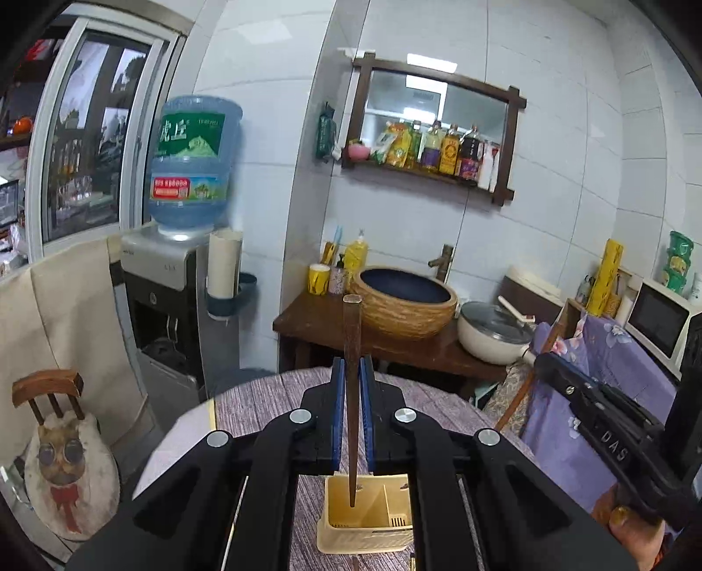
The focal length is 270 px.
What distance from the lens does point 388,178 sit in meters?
1.05

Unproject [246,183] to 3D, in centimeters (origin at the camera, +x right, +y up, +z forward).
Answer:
(-33.3, 35.2, 75.3)

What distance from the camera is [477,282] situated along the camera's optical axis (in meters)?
1.13

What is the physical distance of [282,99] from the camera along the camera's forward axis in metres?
0.64

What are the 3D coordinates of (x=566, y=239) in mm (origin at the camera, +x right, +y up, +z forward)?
(1028, 264, 966)

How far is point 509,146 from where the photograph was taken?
86.4cm

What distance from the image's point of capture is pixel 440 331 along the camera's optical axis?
942 mm

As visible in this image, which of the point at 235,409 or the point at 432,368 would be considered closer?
the point at 235,409

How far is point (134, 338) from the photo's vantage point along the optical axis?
0.71 metres

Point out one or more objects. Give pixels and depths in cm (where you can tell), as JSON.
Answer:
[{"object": "small chair", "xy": [61, 443]}, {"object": "purple-grey striped cloth", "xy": [263, 409], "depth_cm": 48.8}, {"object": "cream utensil holder", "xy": [366, 533]}, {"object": "water dispenser", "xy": [176, 281]}, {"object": "dark brown wooden chopstick", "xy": [351, 333]}]

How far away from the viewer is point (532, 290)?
2.808 ft

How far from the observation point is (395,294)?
105.6 cm

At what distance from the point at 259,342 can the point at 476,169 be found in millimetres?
1051

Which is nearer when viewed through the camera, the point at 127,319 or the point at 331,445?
the point at 331,445

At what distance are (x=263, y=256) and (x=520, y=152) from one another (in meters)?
1.14

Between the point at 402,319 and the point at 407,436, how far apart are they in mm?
730

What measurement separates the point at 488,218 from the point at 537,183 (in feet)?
1.01

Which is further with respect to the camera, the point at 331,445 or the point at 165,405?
the point at 165,405
